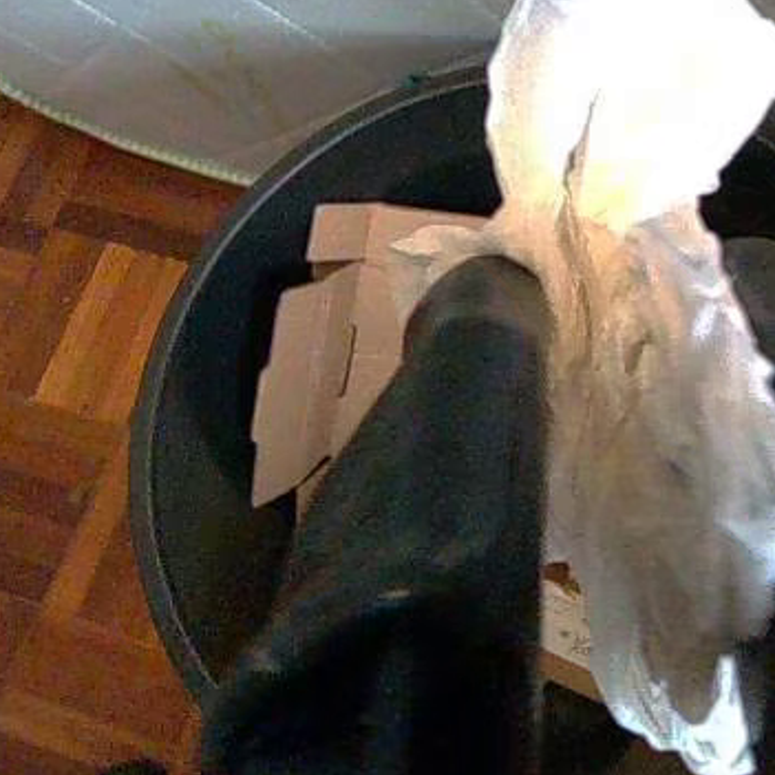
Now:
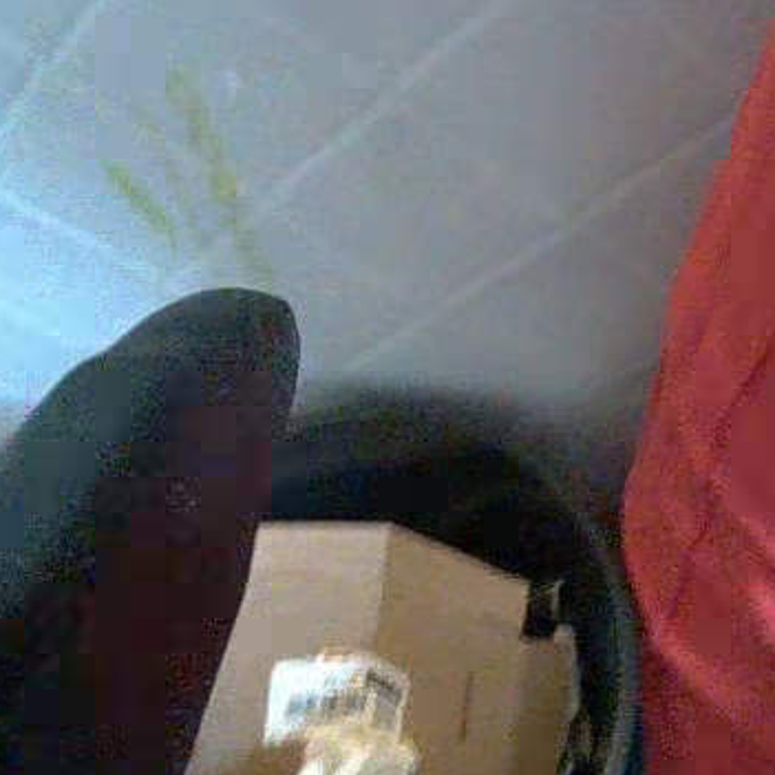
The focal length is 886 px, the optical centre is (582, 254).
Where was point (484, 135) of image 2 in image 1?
out of view
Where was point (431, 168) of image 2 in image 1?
out of view
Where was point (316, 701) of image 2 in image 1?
hidden
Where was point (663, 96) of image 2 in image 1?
out of view
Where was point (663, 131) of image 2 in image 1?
out of view
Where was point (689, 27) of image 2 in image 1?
out of view
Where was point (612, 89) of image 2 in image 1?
out of view
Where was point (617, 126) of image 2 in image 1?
out of view
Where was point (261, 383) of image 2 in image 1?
on the gripper
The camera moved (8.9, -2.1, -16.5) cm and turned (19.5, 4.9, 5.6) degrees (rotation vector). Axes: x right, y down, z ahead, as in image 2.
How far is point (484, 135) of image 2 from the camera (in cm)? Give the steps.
In image 1: out of view, so can't triangulate
Estimated depth ≈ 39.3 cm
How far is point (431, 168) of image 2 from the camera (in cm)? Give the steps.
In image 1: out of view, so can't triangulate
Estimated depth ≈ 41.3 cm
